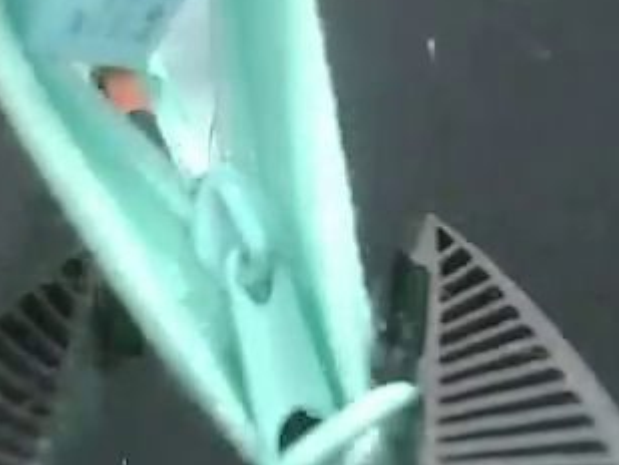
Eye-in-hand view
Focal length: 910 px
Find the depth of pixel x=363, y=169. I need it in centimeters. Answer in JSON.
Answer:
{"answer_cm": 31.5}
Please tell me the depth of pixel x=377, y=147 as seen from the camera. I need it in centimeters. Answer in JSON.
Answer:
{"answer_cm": 32.0}
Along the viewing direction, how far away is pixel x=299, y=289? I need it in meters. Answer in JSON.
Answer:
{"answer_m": 0.119}
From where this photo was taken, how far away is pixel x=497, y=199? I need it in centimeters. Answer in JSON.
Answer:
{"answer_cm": 32.3}
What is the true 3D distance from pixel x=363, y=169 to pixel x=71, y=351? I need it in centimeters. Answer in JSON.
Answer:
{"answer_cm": 21.8}
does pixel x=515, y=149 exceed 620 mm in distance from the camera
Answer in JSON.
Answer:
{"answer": false}
